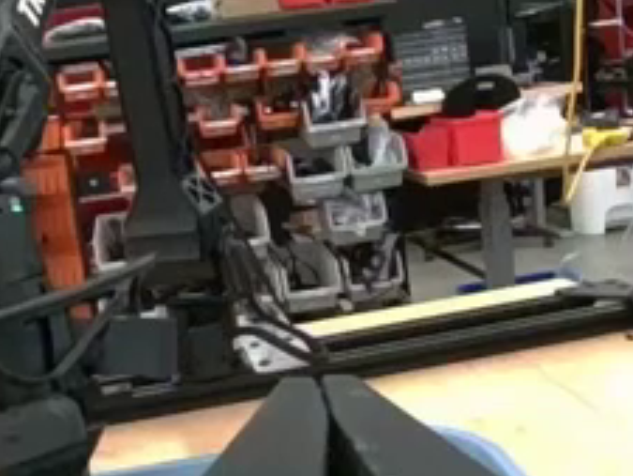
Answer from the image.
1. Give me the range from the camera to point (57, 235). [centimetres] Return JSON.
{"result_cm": 241.4}
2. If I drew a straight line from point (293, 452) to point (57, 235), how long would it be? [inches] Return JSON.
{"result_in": 96.0}
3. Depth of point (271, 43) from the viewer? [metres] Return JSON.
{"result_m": 2.308}
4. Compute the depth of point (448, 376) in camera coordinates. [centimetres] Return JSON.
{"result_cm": 72.2}
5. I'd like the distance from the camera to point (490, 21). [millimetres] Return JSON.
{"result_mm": 4838}
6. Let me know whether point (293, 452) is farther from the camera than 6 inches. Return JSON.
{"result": false}
